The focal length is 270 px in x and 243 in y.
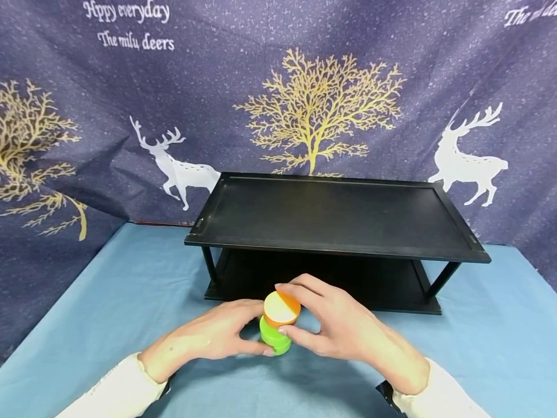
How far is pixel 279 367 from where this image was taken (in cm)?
44.0

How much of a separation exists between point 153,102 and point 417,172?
0.528m

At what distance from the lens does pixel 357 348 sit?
322 millimetres

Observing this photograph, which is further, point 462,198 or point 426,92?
point 462,198

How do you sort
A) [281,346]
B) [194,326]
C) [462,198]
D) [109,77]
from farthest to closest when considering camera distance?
[462,198]
[109,77]
[281,346]
[194,326]

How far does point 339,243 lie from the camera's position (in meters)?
0.421

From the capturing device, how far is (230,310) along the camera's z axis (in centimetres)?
42.9

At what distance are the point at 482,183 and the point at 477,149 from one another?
9.6 centimetres

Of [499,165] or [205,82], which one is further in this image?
[499,165]

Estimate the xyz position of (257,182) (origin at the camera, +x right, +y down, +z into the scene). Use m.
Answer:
(-0.043, -0.061, 0.569)

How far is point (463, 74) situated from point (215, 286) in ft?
1.966

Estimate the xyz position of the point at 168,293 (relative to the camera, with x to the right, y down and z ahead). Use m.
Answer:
(-0.220, 0.187, 0.556)

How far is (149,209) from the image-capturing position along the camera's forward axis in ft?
2.326

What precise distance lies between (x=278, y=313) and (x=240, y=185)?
0.949 feet

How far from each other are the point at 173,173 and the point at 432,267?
0.622 m

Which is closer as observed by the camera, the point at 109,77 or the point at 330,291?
the point at 330,291

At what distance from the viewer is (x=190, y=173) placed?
0.618 metres

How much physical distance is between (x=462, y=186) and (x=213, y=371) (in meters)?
0.623

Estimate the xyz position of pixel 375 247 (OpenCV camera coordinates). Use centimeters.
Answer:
(14.9, 6.6, 41.3)

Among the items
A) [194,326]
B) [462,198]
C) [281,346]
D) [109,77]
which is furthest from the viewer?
[462,198]

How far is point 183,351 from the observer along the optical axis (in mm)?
371

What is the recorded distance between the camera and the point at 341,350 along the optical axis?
32.6 cm

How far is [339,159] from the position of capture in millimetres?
541
